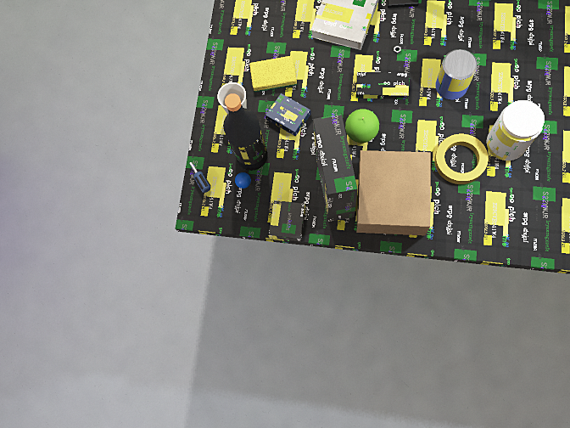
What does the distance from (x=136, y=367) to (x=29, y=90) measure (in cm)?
115.7

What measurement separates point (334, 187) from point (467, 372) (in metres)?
1.04

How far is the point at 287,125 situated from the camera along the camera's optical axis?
4.866ft

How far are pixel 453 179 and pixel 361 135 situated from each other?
0.23 meters

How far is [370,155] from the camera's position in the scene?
1.39 metres

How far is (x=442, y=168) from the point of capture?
143.0cm

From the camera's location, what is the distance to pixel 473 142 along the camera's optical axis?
4.726ft

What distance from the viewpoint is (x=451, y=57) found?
1.41m

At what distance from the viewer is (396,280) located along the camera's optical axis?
2.08 metres

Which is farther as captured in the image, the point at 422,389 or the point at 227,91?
the point at 422,389

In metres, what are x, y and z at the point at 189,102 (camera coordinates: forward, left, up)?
(2.316, 0.356, 0.416)

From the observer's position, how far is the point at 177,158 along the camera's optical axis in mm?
2260

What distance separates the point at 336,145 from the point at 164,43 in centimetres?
136.4

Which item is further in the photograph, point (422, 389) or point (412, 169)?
point (422, 389)

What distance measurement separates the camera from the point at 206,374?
204.9 centimetres

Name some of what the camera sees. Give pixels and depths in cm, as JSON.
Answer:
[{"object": "screwdriver", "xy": [201, 180], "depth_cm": 146.6}, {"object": "can", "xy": [455, 74], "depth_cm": 139.5}, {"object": "sponge", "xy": [273, 74], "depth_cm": 152.4}]

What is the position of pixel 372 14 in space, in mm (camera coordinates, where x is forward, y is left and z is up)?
(1558, -216, 491)

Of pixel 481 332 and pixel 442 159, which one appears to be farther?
pixel 481 332
